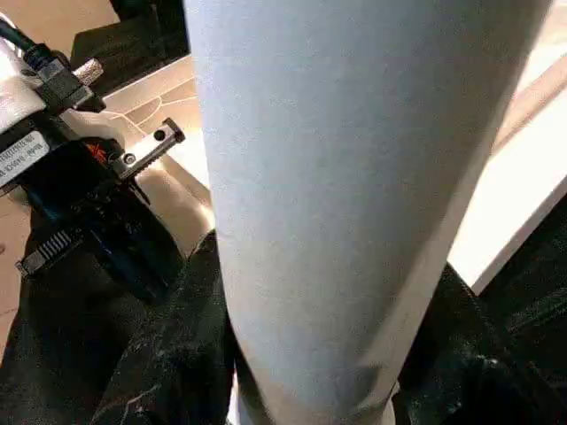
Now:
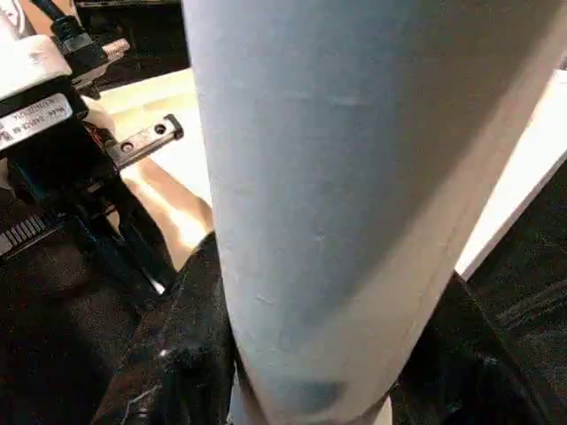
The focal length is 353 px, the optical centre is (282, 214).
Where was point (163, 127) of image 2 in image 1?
[163, 133]
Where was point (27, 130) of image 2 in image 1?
[12, 171]
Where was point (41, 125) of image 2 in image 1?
[23, 164]
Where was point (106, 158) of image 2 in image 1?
[109, 175]
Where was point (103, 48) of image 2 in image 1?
[74, 73]
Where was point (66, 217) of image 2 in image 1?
[83, 232]
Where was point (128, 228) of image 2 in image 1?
[139, 238]
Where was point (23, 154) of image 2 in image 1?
[30, 183]
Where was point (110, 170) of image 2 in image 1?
[114, 185]
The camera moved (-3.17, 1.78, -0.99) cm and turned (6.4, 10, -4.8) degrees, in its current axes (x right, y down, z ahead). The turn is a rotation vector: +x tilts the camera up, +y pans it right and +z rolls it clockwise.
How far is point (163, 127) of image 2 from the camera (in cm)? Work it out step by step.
In image 1: (163, 133)
Lens distortion: small
Corrected for the turn = (163, 133) rotated by (-6.4, -10, 4.8) degrees = (99, 156)
Disparity in x = 99 − 163 = -64 px
Pixels from centre = 99 − 282 = -183 px
Depth = (focal length × move right − pixels from centre × move ahead) ÷ disparity = (353 × (-3.17) − (-183) × (-0.99)) ÷ (-64) = (-1119.01 − 181.17) ÷ (-64) = -1300.18 ÷ (-64) = 20.3 cm
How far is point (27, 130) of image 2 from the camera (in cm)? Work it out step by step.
In image 1: (12, 171)
Lens distortion: small
Corrected for the turn = (12, 171) rotated by (-6.4, -10, 4.8) degrees = (-94, 178)
Disparity in x = -94 − 27 = -121 px
Pixels from centre = -94 − 282 = -376 px
Depth = (focal length × move right − pixels from centre × move ahead) ÷ disparity = (353 × (-3.17) − (-376) × (-0.99)) ÷ (-121) = (-1119.01 − 372.24) ÷ (-121) = -1491.25 ÷ (-121) = 12.3 cm
